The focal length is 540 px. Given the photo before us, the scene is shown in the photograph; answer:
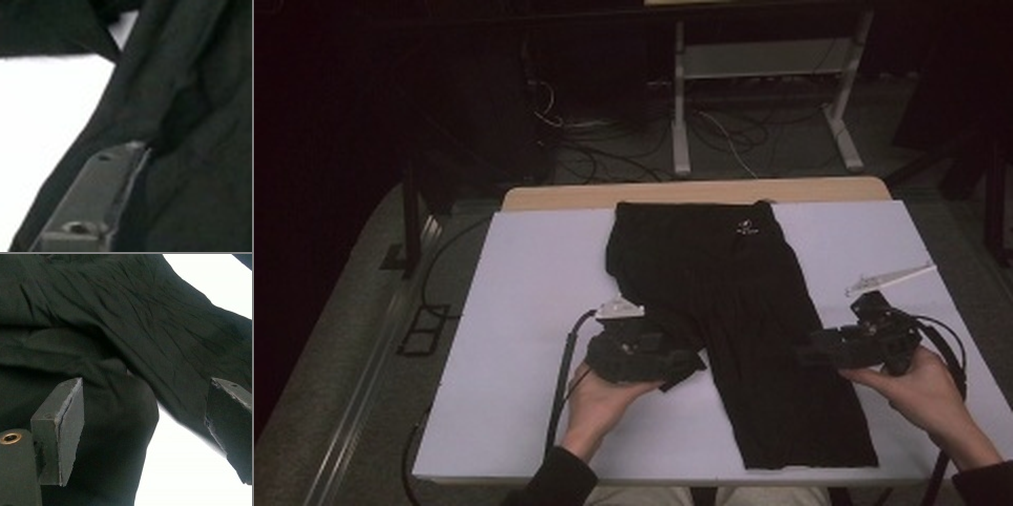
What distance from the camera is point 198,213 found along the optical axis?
191 millimetres

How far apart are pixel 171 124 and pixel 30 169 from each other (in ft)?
0.231

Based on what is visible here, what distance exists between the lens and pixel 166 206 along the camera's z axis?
0.198 m

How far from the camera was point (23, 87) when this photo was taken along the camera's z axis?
26.7 cm

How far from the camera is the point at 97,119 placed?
0.227 m

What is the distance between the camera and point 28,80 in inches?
10.51

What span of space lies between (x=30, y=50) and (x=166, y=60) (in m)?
0.081

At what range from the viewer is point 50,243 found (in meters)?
0.072

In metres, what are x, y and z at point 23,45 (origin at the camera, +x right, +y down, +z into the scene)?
(-0.048, -0.039, 0.273)

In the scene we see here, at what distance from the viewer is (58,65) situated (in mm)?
262

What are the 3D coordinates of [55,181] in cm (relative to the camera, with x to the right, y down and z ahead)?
(-2.8, 2.3, 22.5)

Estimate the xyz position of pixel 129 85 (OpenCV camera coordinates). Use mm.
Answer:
(2, -17, 224)

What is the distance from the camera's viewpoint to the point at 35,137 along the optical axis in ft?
0.820

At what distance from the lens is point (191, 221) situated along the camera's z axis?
7.55 inches
